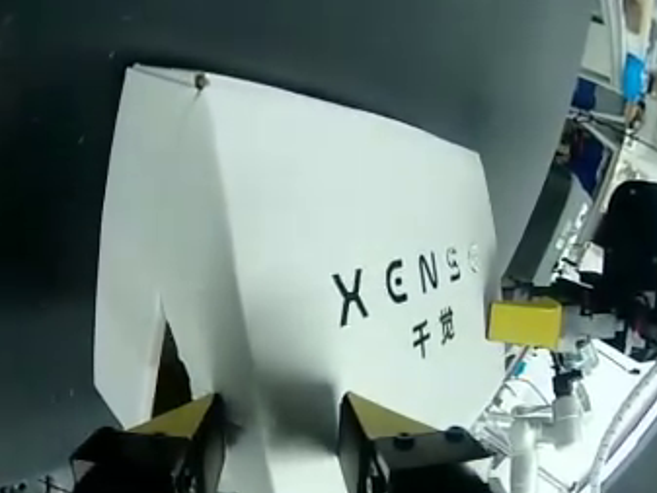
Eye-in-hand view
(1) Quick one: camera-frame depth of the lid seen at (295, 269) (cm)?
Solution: 10.9 cm.
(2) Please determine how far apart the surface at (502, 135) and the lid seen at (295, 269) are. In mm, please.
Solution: 344 mm.
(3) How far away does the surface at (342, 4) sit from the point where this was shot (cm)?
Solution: 16.3 cm.
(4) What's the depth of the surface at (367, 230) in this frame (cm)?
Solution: 13.6 cm.
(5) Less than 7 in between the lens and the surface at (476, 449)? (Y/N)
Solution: Y.
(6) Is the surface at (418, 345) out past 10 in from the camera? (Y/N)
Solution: N.
